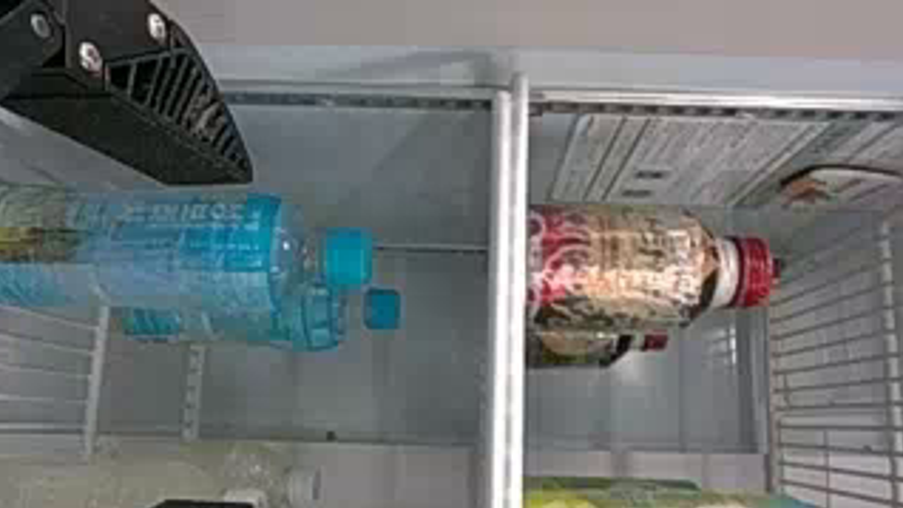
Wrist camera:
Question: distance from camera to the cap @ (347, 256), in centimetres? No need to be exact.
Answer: About 32 centimetres

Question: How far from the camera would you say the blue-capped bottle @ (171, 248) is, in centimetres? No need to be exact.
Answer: About 31 centimetres

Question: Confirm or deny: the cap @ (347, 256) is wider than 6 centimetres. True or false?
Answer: False

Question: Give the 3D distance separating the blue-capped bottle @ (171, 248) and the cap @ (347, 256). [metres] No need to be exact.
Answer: About 0.09 metres

